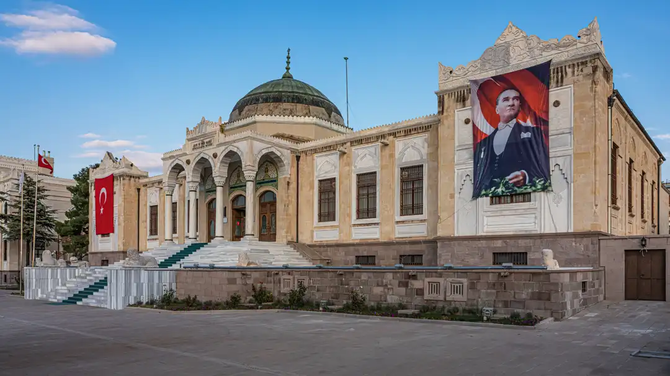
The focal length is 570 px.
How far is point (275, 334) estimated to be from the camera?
12.6 meters

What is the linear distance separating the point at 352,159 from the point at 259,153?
4.43 m

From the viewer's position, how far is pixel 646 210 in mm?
25578

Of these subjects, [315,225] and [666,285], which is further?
[315,225]

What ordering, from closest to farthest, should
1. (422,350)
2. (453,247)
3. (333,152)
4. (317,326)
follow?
(422,350), (317,326), (453,247), (333,152)

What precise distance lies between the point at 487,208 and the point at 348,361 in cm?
1208

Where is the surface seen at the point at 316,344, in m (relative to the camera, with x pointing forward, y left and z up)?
(11.19, 0.37, -3.06)

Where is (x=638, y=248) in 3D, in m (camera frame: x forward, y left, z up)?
(17.22, -9.13, -1.81)

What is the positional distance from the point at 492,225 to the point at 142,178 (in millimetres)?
25147

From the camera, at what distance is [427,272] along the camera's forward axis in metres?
16.1

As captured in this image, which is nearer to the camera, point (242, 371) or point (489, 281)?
point (242, 371)

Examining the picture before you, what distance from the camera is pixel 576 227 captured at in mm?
18094

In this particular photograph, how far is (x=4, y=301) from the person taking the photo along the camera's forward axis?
82.1 feet

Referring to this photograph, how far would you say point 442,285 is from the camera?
51.5 ft

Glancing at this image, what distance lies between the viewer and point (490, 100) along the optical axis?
20.2m

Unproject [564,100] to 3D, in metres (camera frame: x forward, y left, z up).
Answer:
(18.77, -7.51, 2.89)

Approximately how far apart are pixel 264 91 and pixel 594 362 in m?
26.0

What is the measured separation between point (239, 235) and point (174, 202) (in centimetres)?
621

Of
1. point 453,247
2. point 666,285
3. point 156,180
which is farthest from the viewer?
point 156,180

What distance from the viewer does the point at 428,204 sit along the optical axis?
22781mm

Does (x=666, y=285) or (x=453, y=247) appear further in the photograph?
(x=453, y=247)

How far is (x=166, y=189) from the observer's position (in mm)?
31406

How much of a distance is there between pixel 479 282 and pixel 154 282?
39.1 ft
